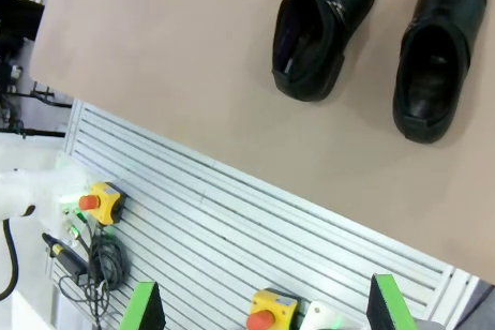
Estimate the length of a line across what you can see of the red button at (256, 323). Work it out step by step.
Actual span: about 4.9 cm
Opposite edges: (246, 327), (274, 318)
Apparent span = sqrt((274 - 246)^2 + (327 - 318)^2) = 29 px
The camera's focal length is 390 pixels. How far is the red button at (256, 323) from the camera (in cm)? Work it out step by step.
Distance from the camera = focal length * actual span / apparent span = 390 * 4.9 / 29 = 65.9 cm
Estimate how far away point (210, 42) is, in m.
0.61
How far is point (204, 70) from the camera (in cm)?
61.3
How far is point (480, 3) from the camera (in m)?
0.37
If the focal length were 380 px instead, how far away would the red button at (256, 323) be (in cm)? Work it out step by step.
Distance from the camera = focal length * actual span / apparent span = 380 * 4.9 / 29 = 64.2 cm
